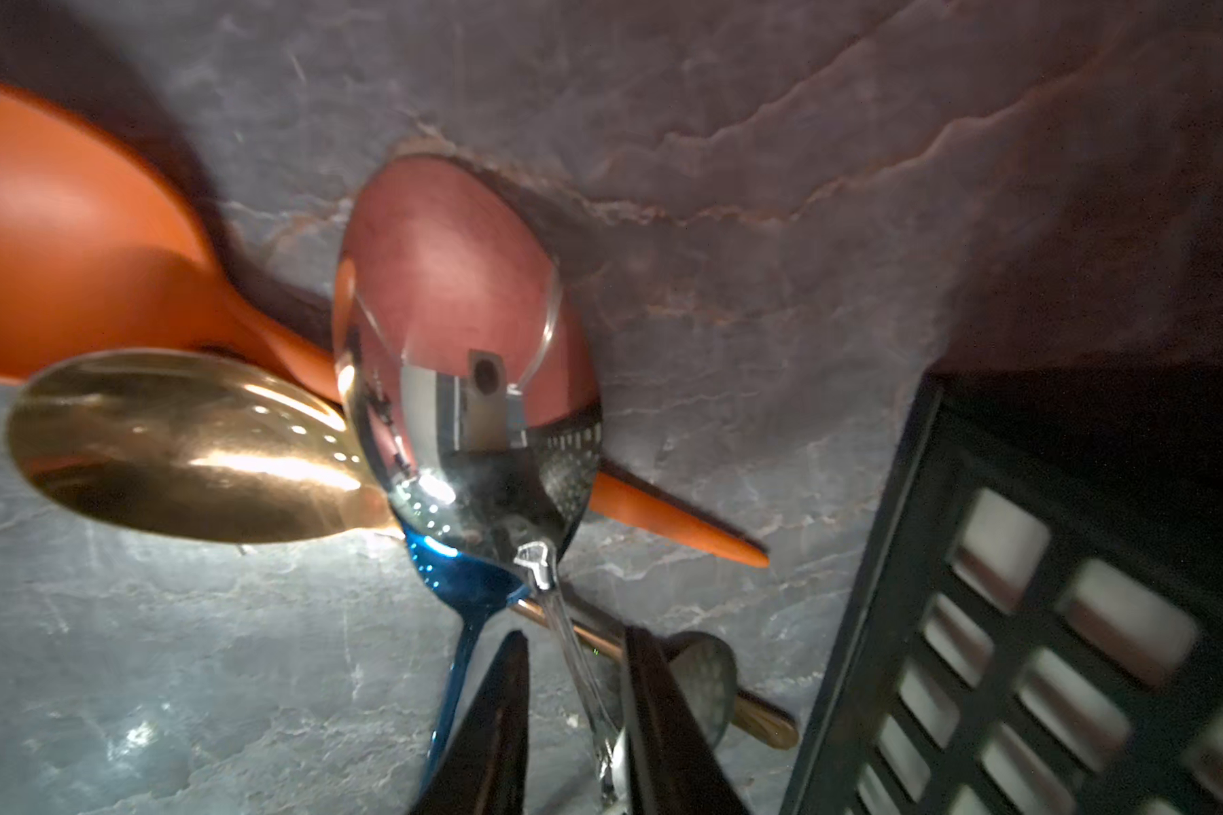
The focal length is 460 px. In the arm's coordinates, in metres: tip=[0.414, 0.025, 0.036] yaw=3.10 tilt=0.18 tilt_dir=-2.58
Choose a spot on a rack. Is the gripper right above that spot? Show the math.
Rack: at (1024, 600)
Where the gripper would land: (563, 574)
Offset right in the picture ≈ 0.088 m
Offset up in the picture ≈ 0.015 m (measured in the arm's xy plane; from this camera angle, the point appears below the landing spot)
Picture right, in the arm's axes = (cos(yaw), sin(yaw)) = (cos(3.10), sin(3.10)) = (-0.999, 0.042)
Picture up, in the arm's axes = (-sin(yaw), cos(yaw)) = (-0.042, -0.999)
Move = offset right · picture right + offset up · picture up = 0.088 · (-0.999, 0.042) + 0.015 · (-0.042, -0.999) = (-0.089, -0.011) m
Target = tip + move = (0.414, 0.025) + (-0.089, -0.011) = (0.325, 0.014) m
Length of the move = √((-0.089)² + (-0.011)²) = 0.090 m
Lined up (within 0.02 m)? 0.090 ≥ 0.02, so no
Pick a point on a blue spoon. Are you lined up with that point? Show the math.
Blue spoon: at (459, 571)
Where the gripper would land: (563, 574)
Offset right in the picture ≈ -0.024 m
Offset up in the picture ≈ 0.016 m
Picture right, in the arm's axes = (cos(yaw), sin(yaw)) = (cos(3.10), sin(3.10)) = (-0.999, 0.042)
Picture up, in the arm's axes = (-sin(yaw), cos(yaw)) = (-0.042, -0.999)
Move = offset right · picture right + offset up · picture up = -0.024 · (-0.999, 0.042) + 0.016 · (-0.042, -0.999) = (0.023, -0.017) m
Target = tip + move = (0.414, 0.025) + (0.023, -0.017) = (0.437, 0.008) m
Length of the move = √(0.023² + (-0.017)²) = 0.029 m
Lined up (within 0.02 m)? 0.029 ≥ 0.02, so no
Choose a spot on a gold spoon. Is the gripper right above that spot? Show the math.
Gold spoon: at (177, 444)
Where the gripper would land: (563, 574)
Offset right in the picture ≈ -0.070 m
Offset up in the picture ≈ 0.045 m
Picture right, in the arm's axes = (cos(yaw), sin(yaw)) = (cos(3.10), sin(3.10)) = (-0.999, 0.042)
Picture up, in the arm's axes = (-sin(yaw), cos(yaw)) = (-0.042, -0.999)
Move = offset right · picture right + offset up · picture up = -0.070 · (-0.999, 0.042) + 0.045 · (-0.042, -0.999) = (0.068, -0.048) m
Target = tip + move = (0.414, 0.025) + (0.068, -0.048) = (0.482, -0.023) m
Length of the move = √(0.068² + (-0.048)²) = 0.083 m
Lined up (within 0.02 m)? 0.083 ≥ 0.02, so no
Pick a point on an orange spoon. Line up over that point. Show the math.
Orange spoon: at (57, 233)
Where the gripper would land: (563, 574)
Offset right in the picture ≈ -0.081 m
Offset up in the picture ≈ 0.078 m
Picture right, in the arm's axes = (cos(yaw), sin(yaw)) = (cos(3.10), sin(3.10)) = (-0.999, 0.042)
Picture up, in the arm's axes = (-sin(yaw), cos(yaw)) = (-0.042, -0.999)
Move = offset right · picture right + offset up · picture up = -0.081 · (-0.999, 0.042) + 0.078 · (-0.042, -0.999) = (0.078, -0.081) m
Target = tip + move = (0.414, 0.025) + (0.078, -0.081) = (0.492, -0.056) m
Length of the move = √(0.078² + (-0.081)²) = 0.112 m
Lined up before the move (within 0.02 m)? 0.112 ≥ 0.02, so no
